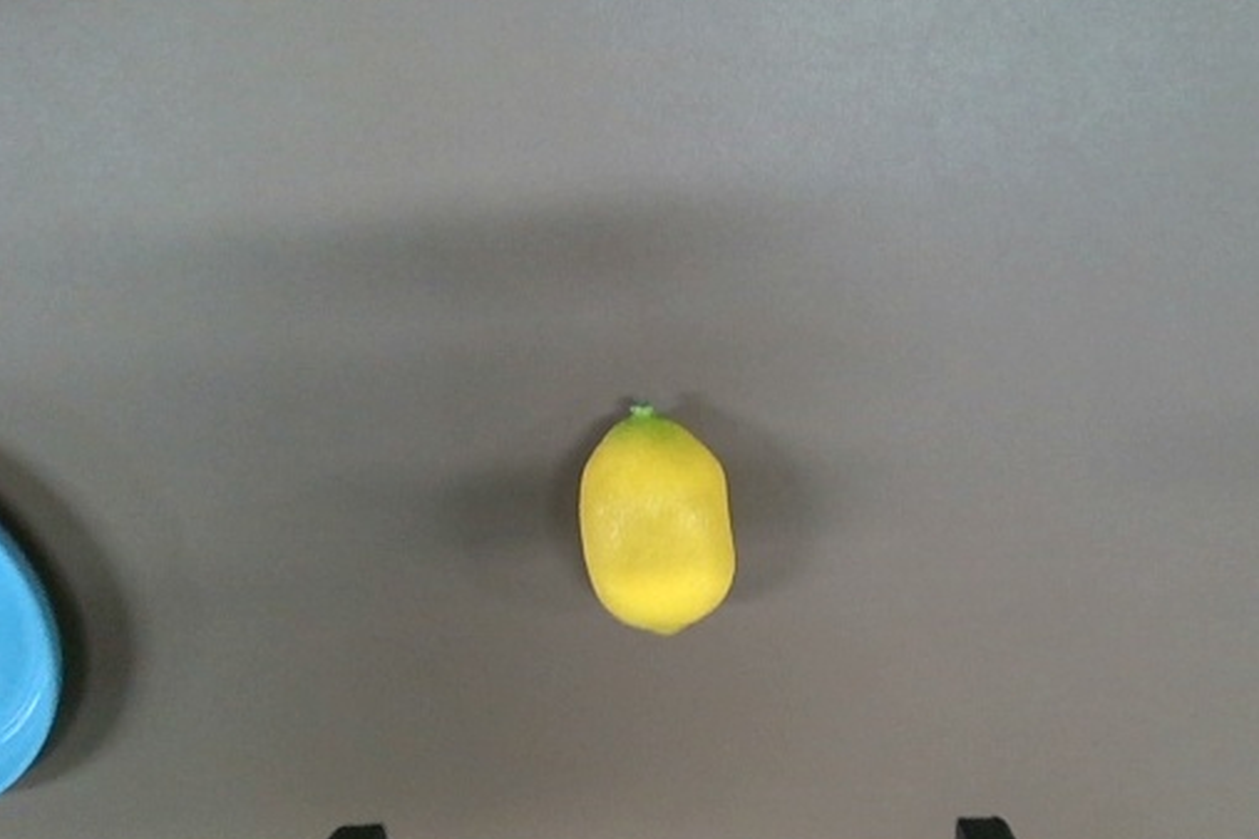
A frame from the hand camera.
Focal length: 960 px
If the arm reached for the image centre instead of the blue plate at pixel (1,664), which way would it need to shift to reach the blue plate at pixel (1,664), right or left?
Left
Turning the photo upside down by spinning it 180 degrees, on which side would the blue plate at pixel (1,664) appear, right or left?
Right
